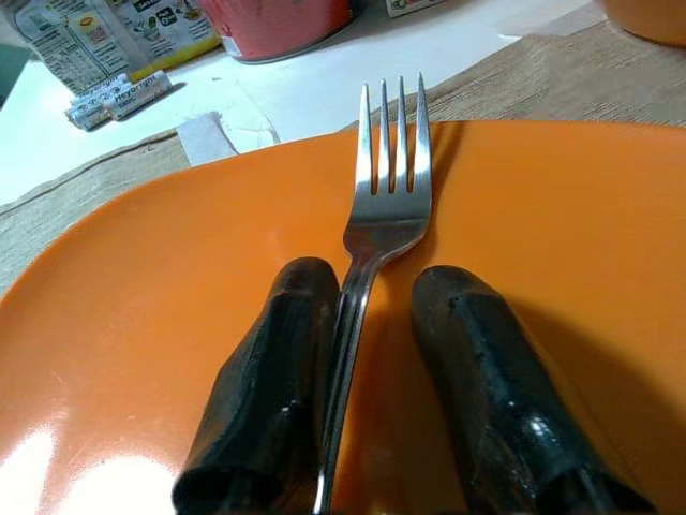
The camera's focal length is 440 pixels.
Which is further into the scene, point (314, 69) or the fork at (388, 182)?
point (314, 69)
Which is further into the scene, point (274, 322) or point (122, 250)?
point (122, 250)
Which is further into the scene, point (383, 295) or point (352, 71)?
point (352, 71)
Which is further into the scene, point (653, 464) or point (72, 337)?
point (72, 337)
